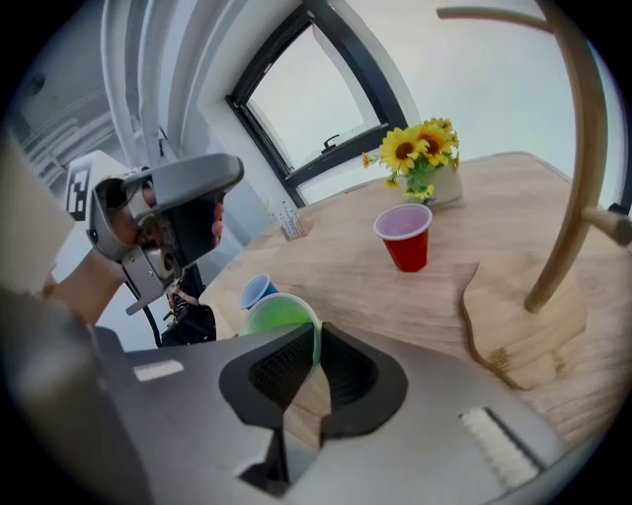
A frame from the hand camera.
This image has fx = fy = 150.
Distance of the green cup @ x=274, y=315 from camera < 3 inches? no
From the camera's point of view, which is nearer: the spot at pixel x=217, y=264 or the spot at pixel x=284, y=209? the spot at pixel x=284, y=209
Checking: how far is the spot at pixel x=203, y=305 from my camera right now? 22.8 inches
checking depth order, the spot at pixel x=311, y=206 or the spot at pixel x=419, y=269 nearer the camera? the spot at pixel x=419, y=269
Tell me which of the spot at pixel x=451, y=187 and the spot at pixel x=244, y=141 is more distant from the lens. the spot at pixel x=244, y=141
